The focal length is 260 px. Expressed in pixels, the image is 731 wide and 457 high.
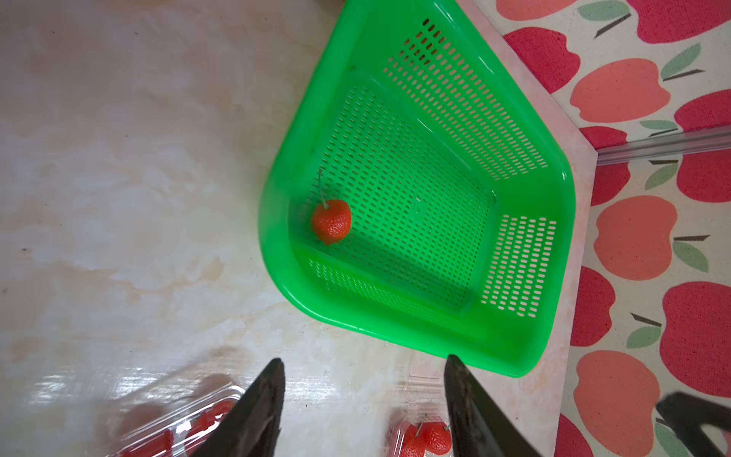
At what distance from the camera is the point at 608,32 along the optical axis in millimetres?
405

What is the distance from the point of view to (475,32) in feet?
0.75

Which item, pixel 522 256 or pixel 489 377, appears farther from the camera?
pixel 489 377

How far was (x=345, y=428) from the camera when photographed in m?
0.28

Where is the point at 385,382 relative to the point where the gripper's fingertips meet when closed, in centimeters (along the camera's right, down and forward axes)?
(2.9, 13.0, 21.7)

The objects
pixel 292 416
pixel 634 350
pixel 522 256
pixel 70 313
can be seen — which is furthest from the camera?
pixel 634 350

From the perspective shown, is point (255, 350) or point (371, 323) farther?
point (255, 350)

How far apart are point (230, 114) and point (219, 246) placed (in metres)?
0.11

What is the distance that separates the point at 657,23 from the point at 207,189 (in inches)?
25.39

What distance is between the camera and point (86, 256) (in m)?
0.18

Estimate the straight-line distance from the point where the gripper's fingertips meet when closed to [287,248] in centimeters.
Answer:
8.2

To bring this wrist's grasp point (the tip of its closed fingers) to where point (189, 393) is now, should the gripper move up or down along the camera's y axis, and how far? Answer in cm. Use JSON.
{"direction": "down", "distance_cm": 8.0}

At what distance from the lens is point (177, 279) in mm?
205

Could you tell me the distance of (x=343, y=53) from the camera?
0.546 ft

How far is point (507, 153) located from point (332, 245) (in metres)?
0.25

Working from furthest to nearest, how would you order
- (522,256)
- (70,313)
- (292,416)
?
(522,256), (292,416), (70,313)

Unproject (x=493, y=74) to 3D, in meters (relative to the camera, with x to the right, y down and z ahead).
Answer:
(0.128, -0.138, 0.249)

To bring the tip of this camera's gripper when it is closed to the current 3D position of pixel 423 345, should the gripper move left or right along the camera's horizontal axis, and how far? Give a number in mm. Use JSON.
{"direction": "right", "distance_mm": 50}

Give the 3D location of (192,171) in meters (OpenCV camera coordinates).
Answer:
(-0.138, -0.040, 0.208)

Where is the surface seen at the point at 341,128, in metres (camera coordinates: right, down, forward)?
(-0.022, -0.094, 0.269)

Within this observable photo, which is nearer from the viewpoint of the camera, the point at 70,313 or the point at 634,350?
the point at 70,313

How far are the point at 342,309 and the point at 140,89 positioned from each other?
213mm

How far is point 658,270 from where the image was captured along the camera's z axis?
1.780 ft

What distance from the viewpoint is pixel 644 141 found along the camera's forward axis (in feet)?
1.95

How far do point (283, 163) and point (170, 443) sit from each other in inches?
8.99

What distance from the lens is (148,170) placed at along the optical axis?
0.637 ft

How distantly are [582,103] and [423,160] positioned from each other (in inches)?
18.91
